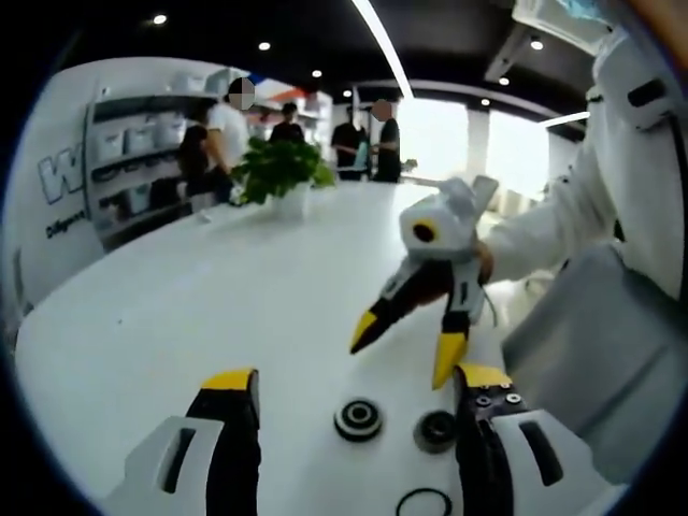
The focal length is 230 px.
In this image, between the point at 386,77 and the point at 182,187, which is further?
the point at 386,77

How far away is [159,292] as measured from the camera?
1.098 feet

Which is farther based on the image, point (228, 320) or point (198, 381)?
point (228, 320)

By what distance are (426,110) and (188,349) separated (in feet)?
18.655

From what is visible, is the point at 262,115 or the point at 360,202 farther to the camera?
the point at 262,115

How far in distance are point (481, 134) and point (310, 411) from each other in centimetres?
571.7

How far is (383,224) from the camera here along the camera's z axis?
72.9cm

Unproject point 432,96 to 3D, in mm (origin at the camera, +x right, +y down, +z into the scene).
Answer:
(1852, -3830, 3966)

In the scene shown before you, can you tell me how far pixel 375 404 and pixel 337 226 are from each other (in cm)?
58.3

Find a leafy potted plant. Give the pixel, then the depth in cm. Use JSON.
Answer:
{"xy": [282, 172], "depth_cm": 65.6}

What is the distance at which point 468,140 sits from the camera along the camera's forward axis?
4.156 meters

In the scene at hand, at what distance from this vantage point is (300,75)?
10.048ft

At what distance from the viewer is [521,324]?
24.1cm

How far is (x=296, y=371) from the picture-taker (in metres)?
0.228

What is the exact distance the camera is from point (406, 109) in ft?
14.120

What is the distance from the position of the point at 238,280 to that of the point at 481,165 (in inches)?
216.33

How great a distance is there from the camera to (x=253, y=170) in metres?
0.650

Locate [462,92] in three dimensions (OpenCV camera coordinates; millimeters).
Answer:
(2415, -3709, 3504)
